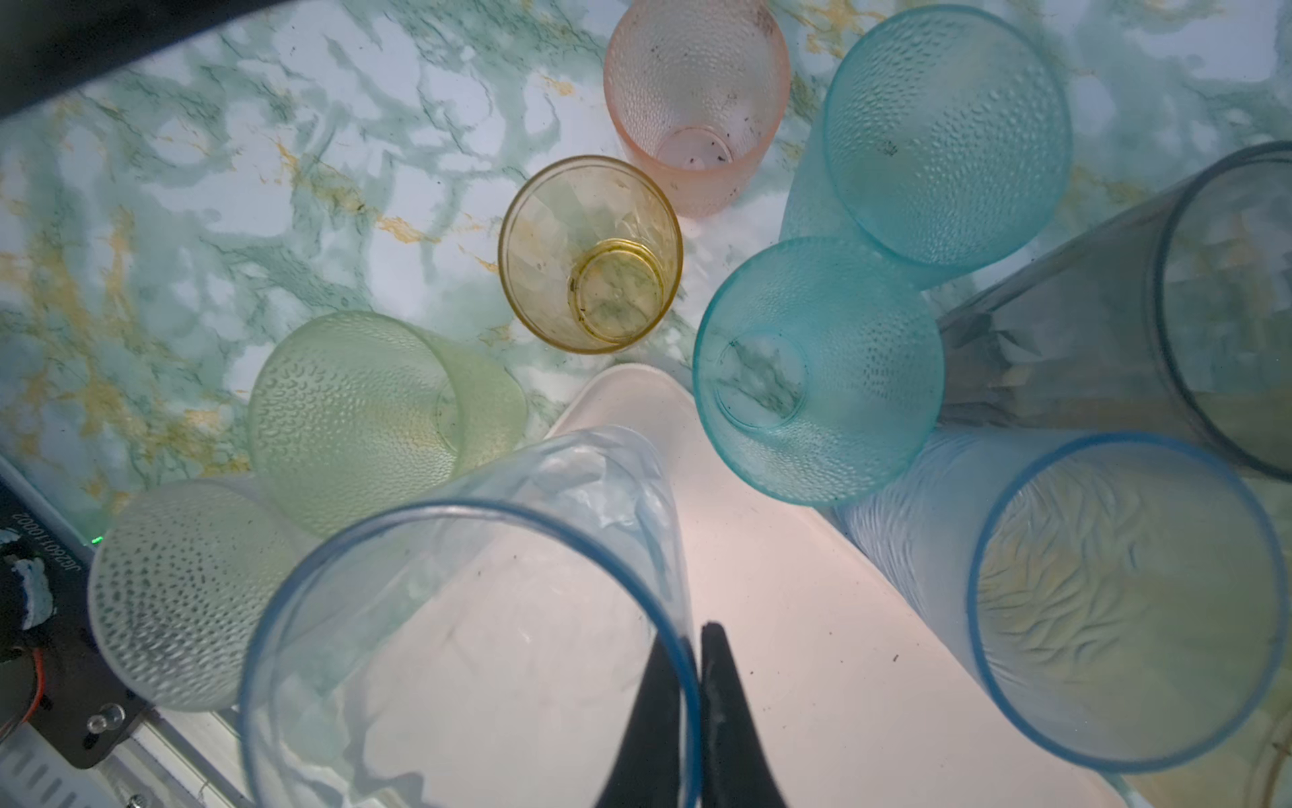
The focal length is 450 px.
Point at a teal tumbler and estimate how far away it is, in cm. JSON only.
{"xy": [782, 419], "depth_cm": 25.5}
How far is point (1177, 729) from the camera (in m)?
0.119
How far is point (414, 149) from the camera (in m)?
0.258
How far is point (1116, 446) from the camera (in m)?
0.119
